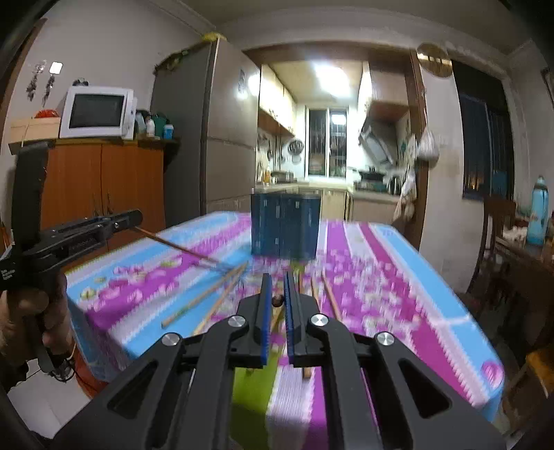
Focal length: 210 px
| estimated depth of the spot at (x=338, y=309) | 27.0 cm |
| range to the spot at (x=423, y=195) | 130.8 cm |
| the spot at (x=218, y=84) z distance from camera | 96.6 cm |
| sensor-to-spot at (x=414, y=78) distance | 110.6 cm |
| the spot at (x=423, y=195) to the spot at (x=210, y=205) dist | 147.0 cm |
